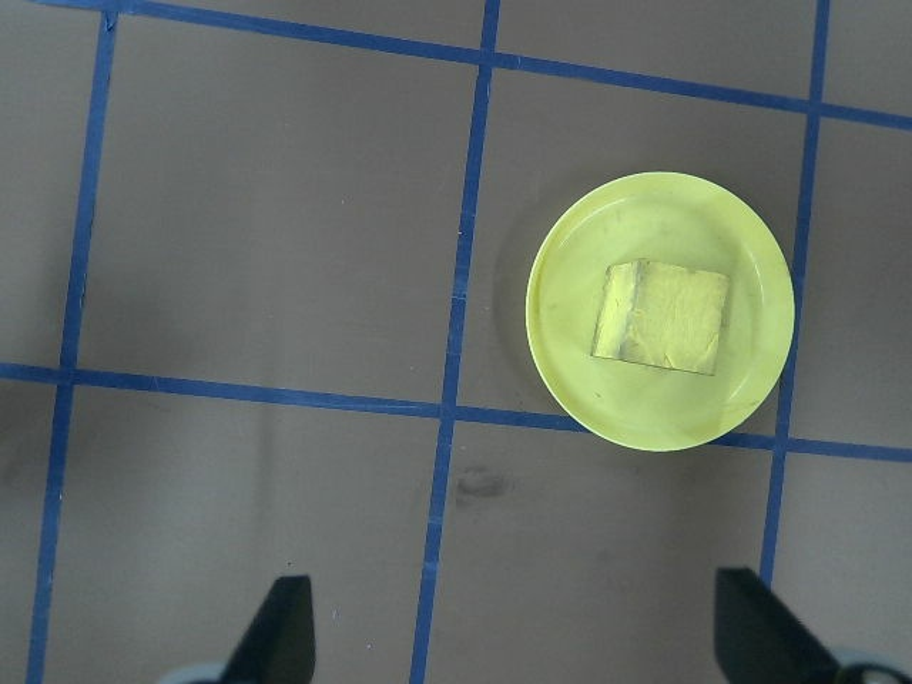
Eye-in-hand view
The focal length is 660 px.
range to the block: 391 millimetres
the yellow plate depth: 451 millimetres
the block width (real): 74 millimetres
